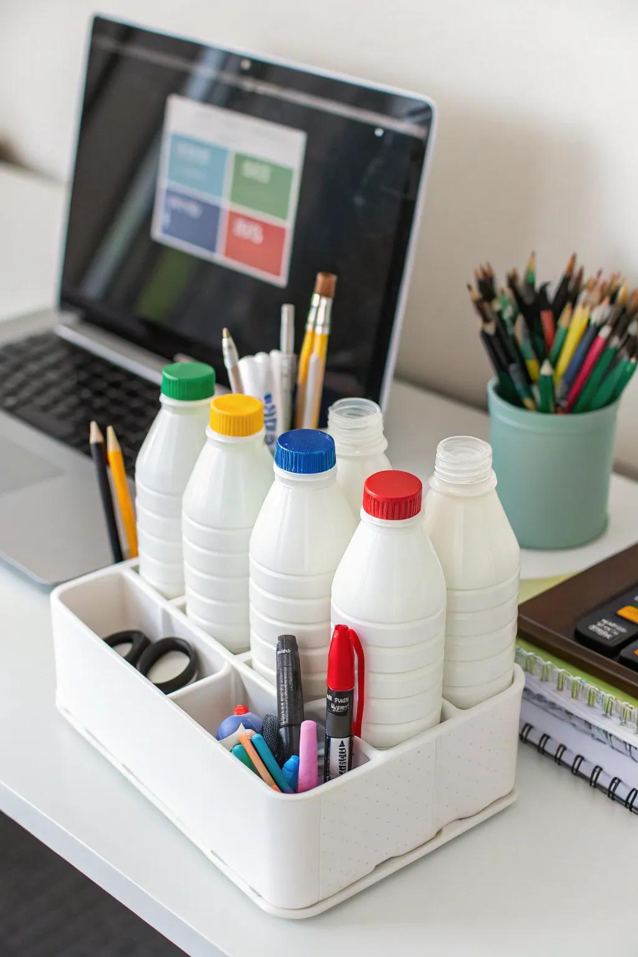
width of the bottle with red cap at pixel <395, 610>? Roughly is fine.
6 centimetres.

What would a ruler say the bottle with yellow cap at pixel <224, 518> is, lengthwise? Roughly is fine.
14 centimetres.

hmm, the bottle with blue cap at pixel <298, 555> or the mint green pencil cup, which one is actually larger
The bottle with blue cap.

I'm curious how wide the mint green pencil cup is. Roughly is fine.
9 centimetres.

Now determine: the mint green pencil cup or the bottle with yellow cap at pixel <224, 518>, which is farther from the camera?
The mint green pencil cup.

